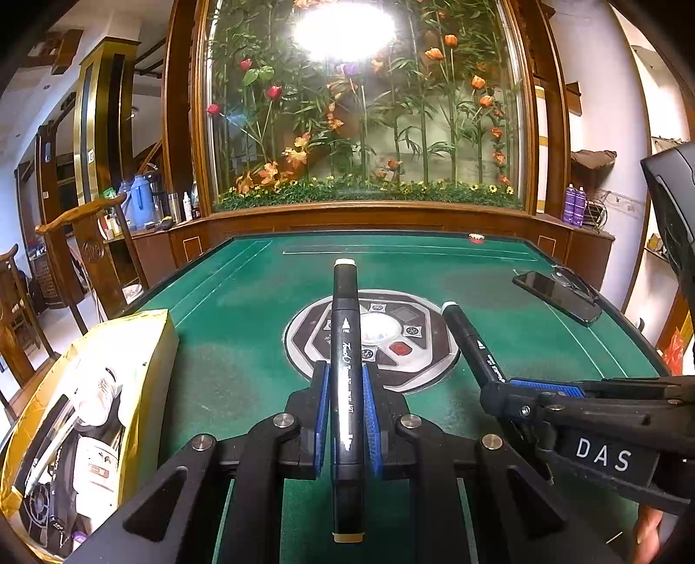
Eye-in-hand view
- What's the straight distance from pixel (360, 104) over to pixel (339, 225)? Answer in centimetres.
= 64.3
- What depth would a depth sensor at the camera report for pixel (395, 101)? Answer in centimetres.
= 102.8
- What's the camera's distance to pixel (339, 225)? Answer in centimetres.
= 128.3
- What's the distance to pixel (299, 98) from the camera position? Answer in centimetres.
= 104.4
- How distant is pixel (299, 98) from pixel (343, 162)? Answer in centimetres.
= 42.5
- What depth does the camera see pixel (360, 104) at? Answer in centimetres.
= 104.5
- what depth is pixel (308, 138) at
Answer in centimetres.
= 114.5
